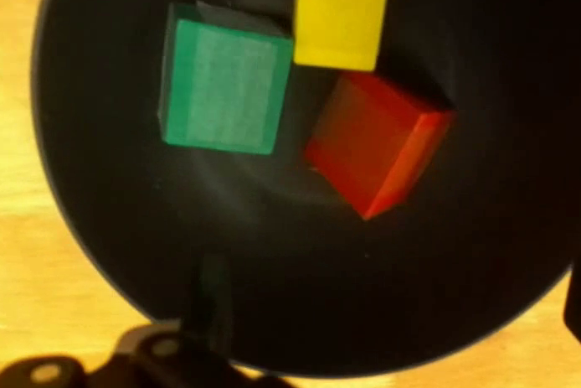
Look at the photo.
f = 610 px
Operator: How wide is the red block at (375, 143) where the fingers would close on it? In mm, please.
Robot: 43 mm
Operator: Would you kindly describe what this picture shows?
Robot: A green, a yellow and a red block sit in a round black container on a light wooden surface, with dark gripper parts at the edges of the view.
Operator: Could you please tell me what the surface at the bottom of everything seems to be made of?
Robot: Light-coloured wood
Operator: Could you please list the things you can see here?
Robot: There are green, yellow and red blocks, a round black container, a light wooden surface and parts of a dark gripper.
